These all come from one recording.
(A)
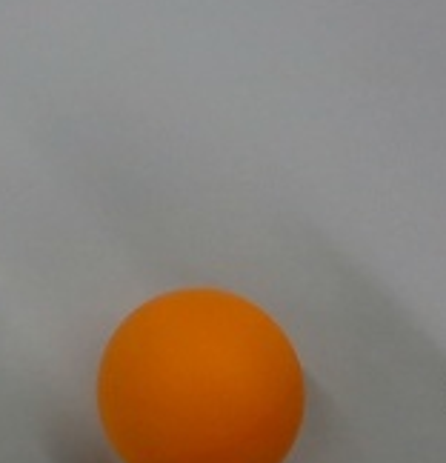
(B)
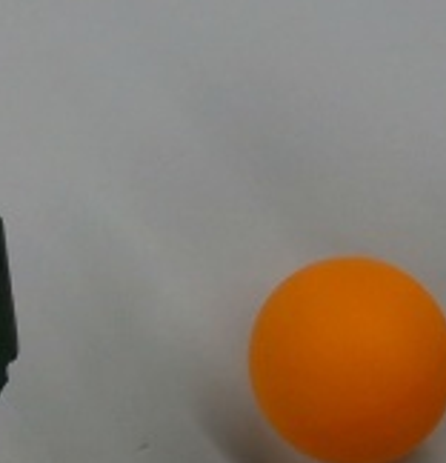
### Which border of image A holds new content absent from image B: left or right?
right

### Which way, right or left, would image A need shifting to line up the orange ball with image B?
right

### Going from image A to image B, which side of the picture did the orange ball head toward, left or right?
right

